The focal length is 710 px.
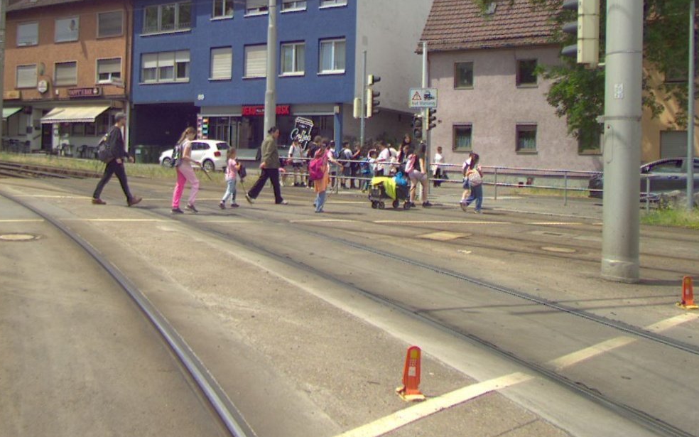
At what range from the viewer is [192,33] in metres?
37.4

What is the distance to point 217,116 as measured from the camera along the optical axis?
37.8 m

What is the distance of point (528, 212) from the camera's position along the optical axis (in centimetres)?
1644

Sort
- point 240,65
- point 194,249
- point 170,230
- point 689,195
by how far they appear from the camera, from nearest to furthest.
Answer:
point 194,249 < point 170,230 < point 689,195 < point 240,65

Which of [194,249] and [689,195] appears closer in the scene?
[194,249]

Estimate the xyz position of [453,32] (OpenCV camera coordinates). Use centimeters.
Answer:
(449, -784, 3151)

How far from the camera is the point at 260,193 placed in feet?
57.7

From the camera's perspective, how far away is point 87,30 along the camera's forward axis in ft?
134

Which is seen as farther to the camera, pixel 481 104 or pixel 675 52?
pixel 481 104

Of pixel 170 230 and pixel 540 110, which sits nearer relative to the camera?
pixel 170 230

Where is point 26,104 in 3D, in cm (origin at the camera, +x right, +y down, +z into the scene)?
(-2096, -703, 4287)

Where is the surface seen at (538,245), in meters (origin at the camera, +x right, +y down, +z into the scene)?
(2.61, 0.33, 10.77)

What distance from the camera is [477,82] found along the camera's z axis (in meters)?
31.0

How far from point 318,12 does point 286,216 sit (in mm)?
23259

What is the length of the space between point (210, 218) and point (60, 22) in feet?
119

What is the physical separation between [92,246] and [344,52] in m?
27.1

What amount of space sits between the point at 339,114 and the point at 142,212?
22783 mm

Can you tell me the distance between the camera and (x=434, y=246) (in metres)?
9.85

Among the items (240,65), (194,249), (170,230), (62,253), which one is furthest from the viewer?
(240,65)

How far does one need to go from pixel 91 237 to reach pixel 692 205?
45.6 feet

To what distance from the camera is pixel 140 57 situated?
128ft

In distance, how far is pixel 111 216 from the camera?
11.1 meters

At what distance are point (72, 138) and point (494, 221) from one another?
3471 centimetres
